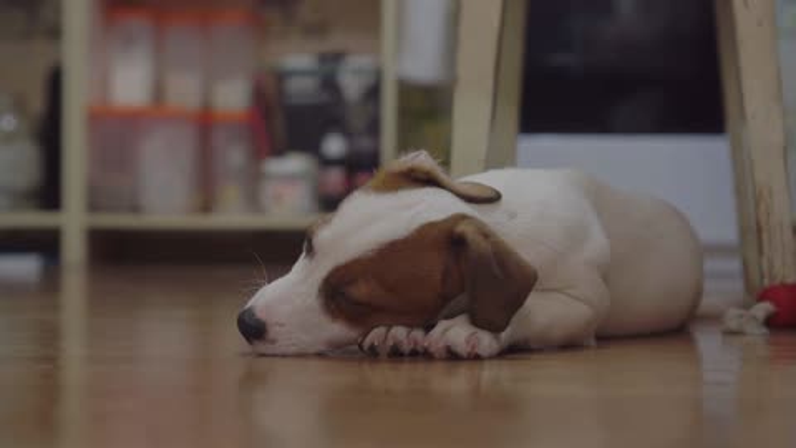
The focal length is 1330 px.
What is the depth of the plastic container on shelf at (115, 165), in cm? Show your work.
Endpoints: (113, 107), (113, 212)
Real size ≈ 26.3 cm
Apparent size = 212 − 107 = 105 px
Depth = focal length × real size / apparent size = 1330 × 26.3 / 105 = 333.1 cm
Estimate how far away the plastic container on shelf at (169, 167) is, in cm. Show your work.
Endpoints: (168, 108), (168, 213)
Real size ≈ 26.4 cm
Apparent size = 213 − 108 = 105 px
Depth = focal length × real size / apparent size = 1330 × 26.4 / 105 = 334.4 cm
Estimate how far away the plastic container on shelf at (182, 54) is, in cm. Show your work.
Endpoints: (182, 12), (182, 108)
Real size ≈ 24.6 cm
Apparent size = 108 − 12 = 96 px
Depth = focal length × real size / apparent size = 1330 × 24.6 / 96 = 340.8 cm
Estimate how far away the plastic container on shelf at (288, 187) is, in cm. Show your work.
Endpoints: (289, 152), (288, 215)
Real size ≈ 15.3 cm
Apparent size = √((289 − 288)² + (215 − 152)²) = 63 px
Depth = focal length × real size / apparent size = 1330 × 15.3 / 63 = 323.0 cm
